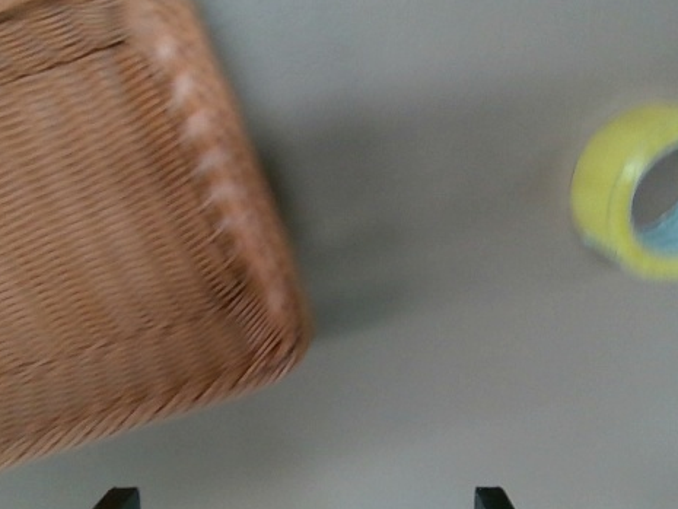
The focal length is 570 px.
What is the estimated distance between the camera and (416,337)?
1.384 ft

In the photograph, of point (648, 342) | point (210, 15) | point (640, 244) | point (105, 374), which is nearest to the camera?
point (210, 15)

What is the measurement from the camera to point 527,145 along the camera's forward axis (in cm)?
38.3

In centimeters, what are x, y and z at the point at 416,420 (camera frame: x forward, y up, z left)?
(44.9, -13.4, -6.2)

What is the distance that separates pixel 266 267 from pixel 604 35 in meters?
0.261

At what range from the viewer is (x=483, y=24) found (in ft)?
1.155

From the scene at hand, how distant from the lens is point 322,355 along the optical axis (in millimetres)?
416

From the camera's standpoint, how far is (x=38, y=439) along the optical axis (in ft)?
1.130

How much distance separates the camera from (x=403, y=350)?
0.424m

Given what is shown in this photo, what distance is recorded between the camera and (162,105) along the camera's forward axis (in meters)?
0.337

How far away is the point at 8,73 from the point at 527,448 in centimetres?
46.2

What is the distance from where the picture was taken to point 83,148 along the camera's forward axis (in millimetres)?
339

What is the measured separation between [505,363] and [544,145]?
0.558 feet

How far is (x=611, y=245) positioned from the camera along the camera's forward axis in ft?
1.218

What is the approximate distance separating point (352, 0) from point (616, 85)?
0.184 meters

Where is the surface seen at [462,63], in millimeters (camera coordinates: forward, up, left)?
(358, 119, -77)

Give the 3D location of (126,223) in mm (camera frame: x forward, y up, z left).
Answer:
(357, 19, 134)

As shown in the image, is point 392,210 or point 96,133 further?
point 392,210

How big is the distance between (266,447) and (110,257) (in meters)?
0.189

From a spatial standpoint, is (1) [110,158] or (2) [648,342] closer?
(1) [110,158]

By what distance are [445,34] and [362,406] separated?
271 millimetres

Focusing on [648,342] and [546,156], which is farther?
[648,342]

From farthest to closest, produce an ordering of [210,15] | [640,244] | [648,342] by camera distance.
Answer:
1. [648,342]
2. [640,244]
3. [210,15]
